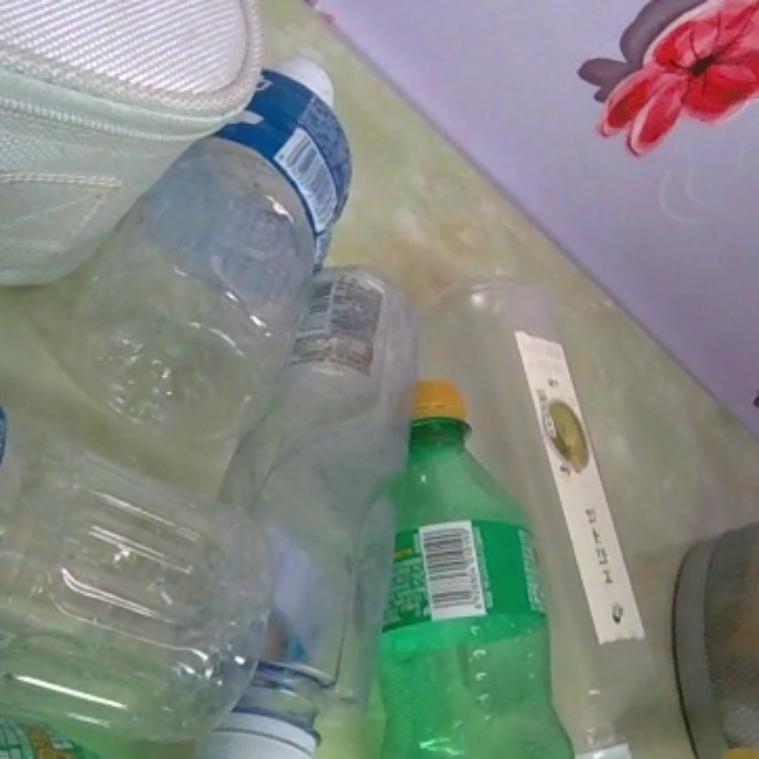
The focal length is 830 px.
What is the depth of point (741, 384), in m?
0.631
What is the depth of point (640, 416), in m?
0.508
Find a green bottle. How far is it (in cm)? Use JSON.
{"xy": [479, 753], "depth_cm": 24.5}
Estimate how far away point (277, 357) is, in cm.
24.8
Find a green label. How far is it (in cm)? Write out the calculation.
Pixel: (460, 567)
Edges: (453, 524), (464, 617)
Size in the image = √((464 - 453)² + (617 - 524)²) = 94 px
Physical size ≈ 3.0 cm
Distance from the camera = focal length × physical size / size in the image = 830 × 3.0 / 94 = 26.5 cm
